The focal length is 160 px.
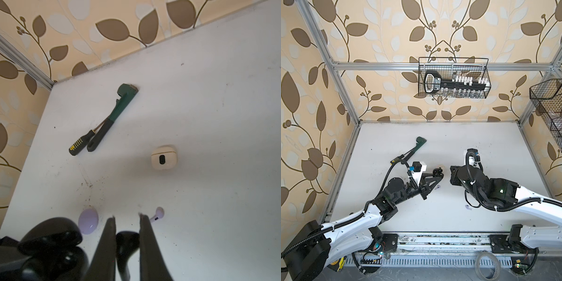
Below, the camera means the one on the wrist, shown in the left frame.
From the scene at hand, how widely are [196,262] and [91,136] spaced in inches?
14.32

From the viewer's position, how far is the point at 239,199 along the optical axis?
282mm

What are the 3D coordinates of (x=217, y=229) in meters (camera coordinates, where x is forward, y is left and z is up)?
(0.277, -0.126, -0.138)

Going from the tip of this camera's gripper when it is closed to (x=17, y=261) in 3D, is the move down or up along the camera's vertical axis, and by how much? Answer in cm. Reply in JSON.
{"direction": "down", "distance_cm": 4.1}

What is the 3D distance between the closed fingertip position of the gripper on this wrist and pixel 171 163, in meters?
0.246

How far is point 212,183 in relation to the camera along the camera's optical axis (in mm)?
306

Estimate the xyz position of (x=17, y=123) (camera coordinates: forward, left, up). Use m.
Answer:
(0.616, 0.518, 0.069)

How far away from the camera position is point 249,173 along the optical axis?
11.50 inches

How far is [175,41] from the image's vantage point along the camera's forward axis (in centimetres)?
49.8

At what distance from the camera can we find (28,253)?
0.114 metres

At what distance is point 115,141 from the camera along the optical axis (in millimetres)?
433

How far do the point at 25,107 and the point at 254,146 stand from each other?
31.73 inches

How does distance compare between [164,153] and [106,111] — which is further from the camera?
[106,111]

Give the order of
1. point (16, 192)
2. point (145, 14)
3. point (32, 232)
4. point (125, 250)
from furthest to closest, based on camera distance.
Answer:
1. point (16, 192)
2. point (145, 14)
3. point (32, 232)
4. point (125, 250)

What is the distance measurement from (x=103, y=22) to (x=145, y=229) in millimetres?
603

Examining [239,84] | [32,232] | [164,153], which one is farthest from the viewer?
[239,84]

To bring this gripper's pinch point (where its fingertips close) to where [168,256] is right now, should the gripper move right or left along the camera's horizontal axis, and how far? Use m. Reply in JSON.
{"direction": "right", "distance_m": 0.057}

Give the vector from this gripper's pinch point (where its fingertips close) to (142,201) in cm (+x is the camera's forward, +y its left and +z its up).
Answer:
(24.6, -1.3, -7.3)

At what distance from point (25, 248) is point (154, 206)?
24.9cm

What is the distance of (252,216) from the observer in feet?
0.879

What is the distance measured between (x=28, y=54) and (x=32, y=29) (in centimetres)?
12.8

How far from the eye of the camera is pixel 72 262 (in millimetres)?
112

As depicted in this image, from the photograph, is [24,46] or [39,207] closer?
[39,207]

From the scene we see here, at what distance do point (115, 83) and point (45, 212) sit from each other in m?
0.433

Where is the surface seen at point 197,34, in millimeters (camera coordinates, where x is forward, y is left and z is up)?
(475, -166, 294)

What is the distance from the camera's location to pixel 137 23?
507 millimetres

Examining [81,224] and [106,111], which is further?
[106,111]
